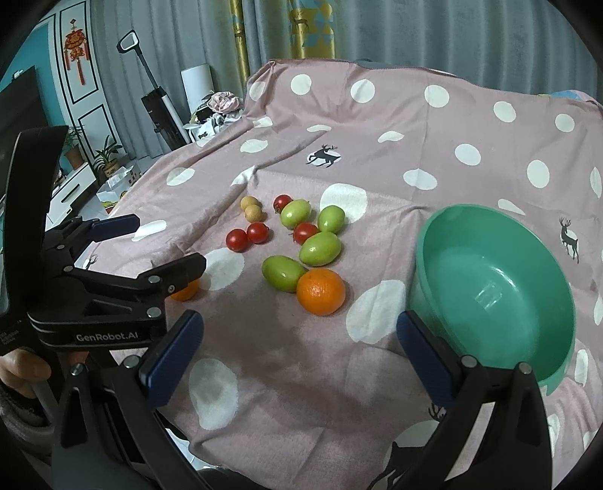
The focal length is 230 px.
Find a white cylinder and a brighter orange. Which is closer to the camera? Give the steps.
White cylinder: pixel (198, 82), depth ≈ 91.2 cm
Brighter orange: pixel (321, 288), depth ≈ 20.4 cm
Comparison: 20.4 < 91.2
Closer: brighter orange
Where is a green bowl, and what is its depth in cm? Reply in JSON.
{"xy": [488, 288], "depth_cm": 21.2}
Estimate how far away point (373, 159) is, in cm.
43.8
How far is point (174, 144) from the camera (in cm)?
125.6
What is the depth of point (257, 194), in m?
0.369
